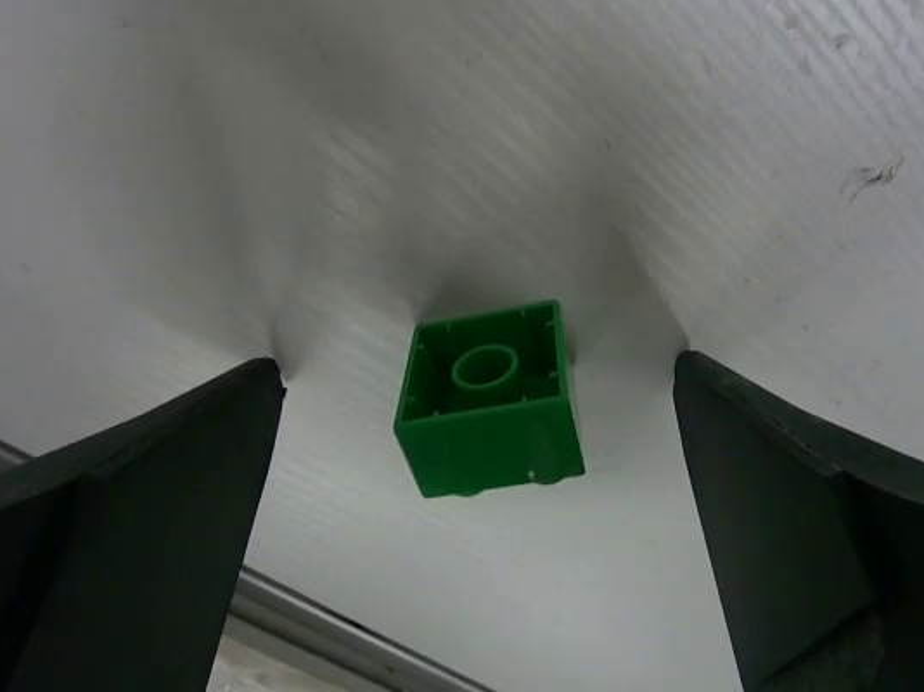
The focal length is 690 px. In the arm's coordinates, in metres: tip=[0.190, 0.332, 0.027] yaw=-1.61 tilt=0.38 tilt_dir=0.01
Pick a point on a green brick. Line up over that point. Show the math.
Green brick: pixel (483, 422)
Where the gripper would land: (476, 370)
Gap right in the picture ≈ 0.004 m
Gap up in the picture ≈ 0.010 m, after correcting for the viewing angle (in raw pixels, the point is below the landing spot)
Picture right, in the arm's axes = (cos(yaw), sin(yaw)) = (cos(-1.61), sin(-1.61)) = (-0.039, -0.999)
Picture up, in the arm's axes = (-sin(yaw), cos(yaw)) = (0.999, -0.039)
Move = gap right × picture right + gap up × picture up = 0.004 × (-0.039, -0.999) + 0.010 × (0.999, -0.039) = (0.010, -0.004) m
Target = tip + move = (0.190, 0.332) + (0.010, -0.004) = (0.200, 0.328) m
Distance to move = √(0.010² + (-0.004)²) = 0.011 m
Lined up before moving (within 0.02 m)? 0.011 < 0.02, so yes
